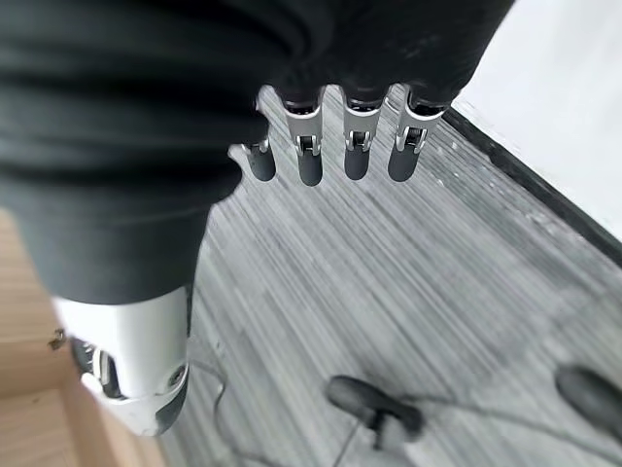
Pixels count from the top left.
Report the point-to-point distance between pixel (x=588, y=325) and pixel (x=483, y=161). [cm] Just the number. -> 31.9
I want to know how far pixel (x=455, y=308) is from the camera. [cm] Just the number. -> 58.2
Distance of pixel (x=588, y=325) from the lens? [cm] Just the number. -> 48.6
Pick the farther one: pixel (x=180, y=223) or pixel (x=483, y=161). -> pixel (x=483, y=161)
